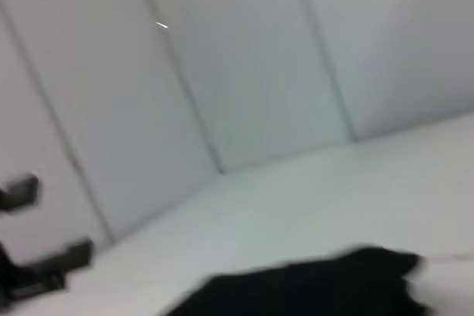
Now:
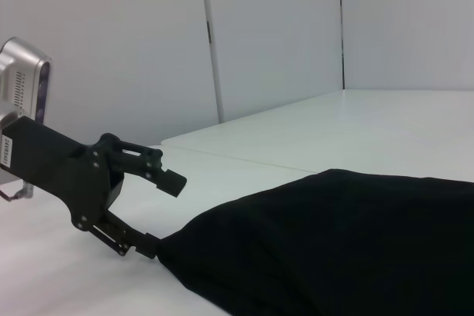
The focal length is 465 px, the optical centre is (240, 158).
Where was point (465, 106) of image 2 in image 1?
[323, 166]
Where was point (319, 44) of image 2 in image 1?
[187, 141]
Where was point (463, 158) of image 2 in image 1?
[323, 222]
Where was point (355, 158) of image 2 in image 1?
[236, 249]
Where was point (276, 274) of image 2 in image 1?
out of view
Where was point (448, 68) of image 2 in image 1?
[302, 134]
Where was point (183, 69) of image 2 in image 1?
[56, 205]
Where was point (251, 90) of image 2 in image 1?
[133, 203]
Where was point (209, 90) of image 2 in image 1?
[90, 216]
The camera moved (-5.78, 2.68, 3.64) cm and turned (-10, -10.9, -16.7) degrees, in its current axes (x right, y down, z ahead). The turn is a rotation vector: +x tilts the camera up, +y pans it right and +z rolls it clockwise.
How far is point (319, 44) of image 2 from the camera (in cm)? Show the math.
Match in image 1: (187, 141)
Lens distortion: small
Without the rotation = (187, 141) rotated by (10, 10.9, 16.7) degrees = (294, 57)
Disparity in x = 294 - 319 = -25 px
Pixels from centre = 294 - 240 = 54 px
Depth = (focal length * move right - pixels from centre * move ahead) / disparity = (465 * (-5.78) - 54 * 3.64) / (-25) = (-2687.7 - 196.56) / (-25) = -2884.26 / (-25) = 115.4 cm
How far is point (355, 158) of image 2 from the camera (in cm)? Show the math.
Match in image 1: (236, 249)
Lens distortion: small
Without the rotation = (236, 249) rotated by (10, 10.9, 16.7) degrees = (309, 176)
Disparity in x = 309 - 355 = -46 px
Pixels from centre = 309 - 240 = 69 px
Depth = (focal length * move right - pixels from centre * move ahead) / disparity = (465 * (-5.78) - 69 * 3.64) / (-46) = (-2687.7 - 251.16) / (-46) = -2938.86 / (-46) = 63.9 cm
